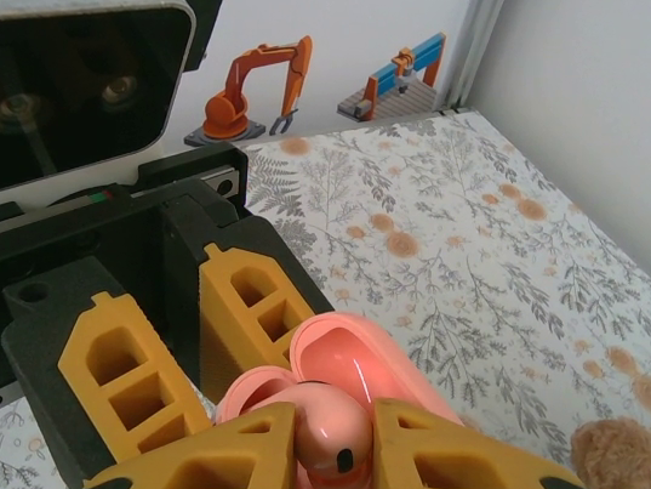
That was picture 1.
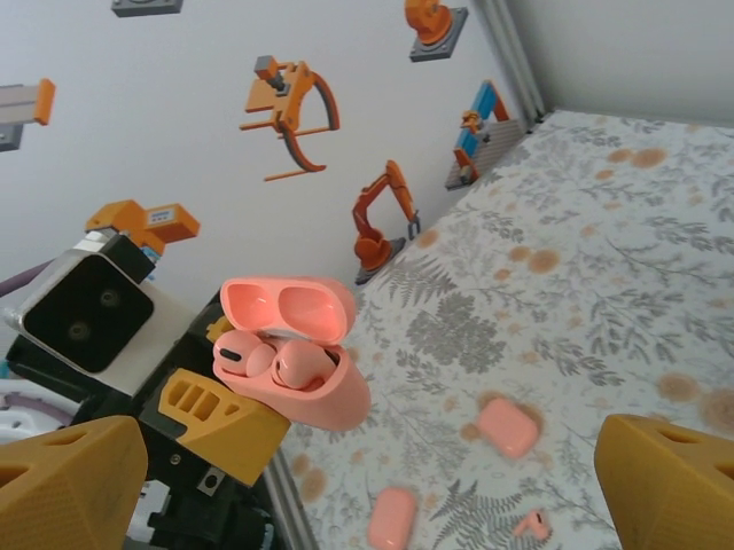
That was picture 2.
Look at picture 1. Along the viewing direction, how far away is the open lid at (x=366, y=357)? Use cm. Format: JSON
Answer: {"estimate_cm": 10.0}
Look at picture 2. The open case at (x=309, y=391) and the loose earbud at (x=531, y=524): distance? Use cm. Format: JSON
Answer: {"estimate_cm": 34.3}
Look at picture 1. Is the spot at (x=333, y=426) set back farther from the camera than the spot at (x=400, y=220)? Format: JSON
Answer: {"estimate": false}
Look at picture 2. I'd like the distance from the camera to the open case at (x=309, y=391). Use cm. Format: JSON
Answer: {"estimate_cm": 14.2}
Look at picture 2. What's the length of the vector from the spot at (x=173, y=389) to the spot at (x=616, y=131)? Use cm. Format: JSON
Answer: {"estimate_cm": 71.0}
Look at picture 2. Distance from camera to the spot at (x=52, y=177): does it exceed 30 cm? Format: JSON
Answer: {"estimate": true}
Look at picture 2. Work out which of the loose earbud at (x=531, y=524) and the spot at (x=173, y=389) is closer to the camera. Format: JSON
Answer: {"estimate": "spot at (x=173, y=389)"}
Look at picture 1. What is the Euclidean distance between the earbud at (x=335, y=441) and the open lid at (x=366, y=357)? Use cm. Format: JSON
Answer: {"estimate_cm": 2.2}
